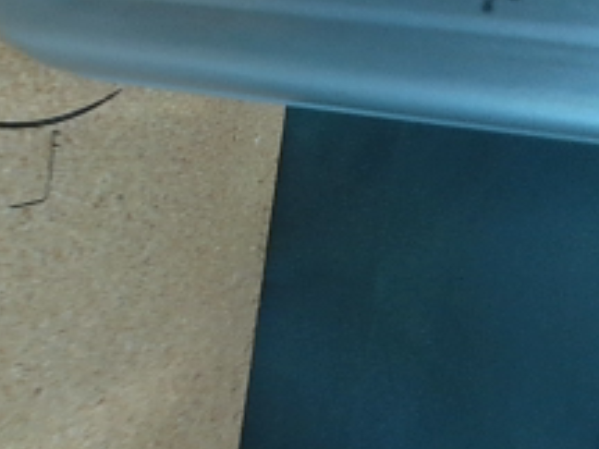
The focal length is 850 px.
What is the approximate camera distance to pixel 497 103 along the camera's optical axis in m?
0.098

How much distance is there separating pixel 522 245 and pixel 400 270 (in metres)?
0.065

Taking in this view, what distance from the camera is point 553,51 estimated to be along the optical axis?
96 mm

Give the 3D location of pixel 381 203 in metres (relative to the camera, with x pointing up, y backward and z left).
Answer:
(0.011, -0.461, -0.044)

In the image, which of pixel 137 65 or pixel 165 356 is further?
pixel 165 356

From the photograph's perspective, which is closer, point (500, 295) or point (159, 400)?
point (159, 400)

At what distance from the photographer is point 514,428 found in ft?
1.481

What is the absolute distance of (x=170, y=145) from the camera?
0.341 m

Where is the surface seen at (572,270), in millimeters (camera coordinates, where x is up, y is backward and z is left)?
(-23, -434, -137)

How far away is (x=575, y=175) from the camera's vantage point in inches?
16.90

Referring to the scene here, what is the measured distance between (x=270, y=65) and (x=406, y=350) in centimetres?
37.9

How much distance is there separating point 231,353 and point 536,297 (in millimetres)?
162

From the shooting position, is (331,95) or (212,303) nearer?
(331,95)

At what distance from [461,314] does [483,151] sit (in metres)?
0.087

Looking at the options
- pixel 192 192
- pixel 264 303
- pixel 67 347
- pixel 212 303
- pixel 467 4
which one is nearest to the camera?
pixel 467 4

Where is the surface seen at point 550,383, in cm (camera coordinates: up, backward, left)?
(-8.2, -44.4, -12.9)

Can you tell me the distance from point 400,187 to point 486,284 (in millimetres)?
68

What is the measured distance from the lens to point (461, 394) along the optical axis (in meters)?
0.459

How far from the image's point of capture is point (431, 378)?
1.518 ft

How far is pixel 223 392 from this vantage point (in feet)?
1.500

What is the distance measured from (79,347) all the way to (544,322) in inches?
9.77

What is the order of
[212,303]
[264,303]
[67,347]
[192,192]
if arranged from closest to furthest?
[67,347], [192,192], [212,303], [264,303]

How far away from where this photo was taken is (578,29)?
95mm
